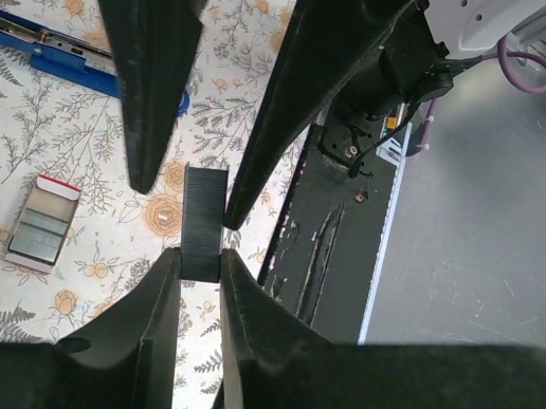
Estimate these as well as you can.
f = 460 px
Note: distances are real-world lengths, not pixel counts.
the point at x=369, y=237 to the point at x=485, y=153 dist: 25.5 centimetres
3D dist the point at x=275, y=108 to the point at x=127, y=110: 3.8 centimetres
measured depth of the point at x=485, y=153: 66.9 centimetres
estimated 3D distance, the point at x=280, y=112 to the point at x=288, y=115: 0.2 centimetres
camera-to-point at x=369, y=237 distance: 52.7 centimetres
camera depth of the point at x=280, y=112: 10.1 centimetres
